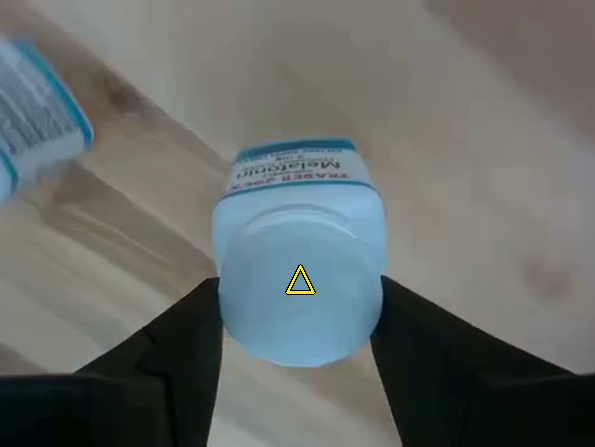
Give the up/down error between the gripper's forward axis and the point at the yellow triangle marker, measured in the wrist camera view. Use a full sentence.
In the gripper frame, the vertical correction needed to align with the point at the yellow triangle marker is 15 millimetres up.
